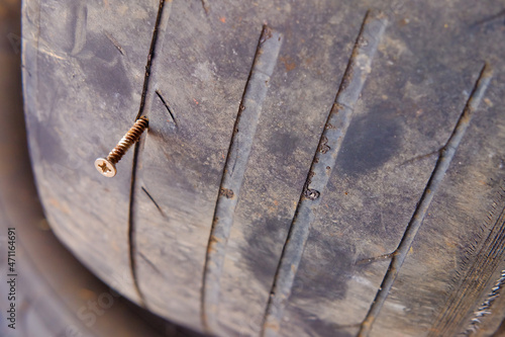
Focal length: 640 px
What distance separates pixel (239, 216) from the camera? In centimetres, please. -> about 25.4 centimetres
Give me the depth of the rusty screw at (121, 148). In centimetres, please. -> about 23.6 centimetres
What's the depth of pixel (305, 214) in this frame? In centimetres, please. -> about 24.3 centimetres
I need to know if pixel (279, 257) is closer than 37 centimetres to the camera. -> yes
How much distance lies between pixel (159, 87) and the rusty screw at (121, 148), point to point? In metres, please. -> about 0.027 metres
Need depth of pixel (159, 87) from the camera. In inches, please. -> about 9.4 inches
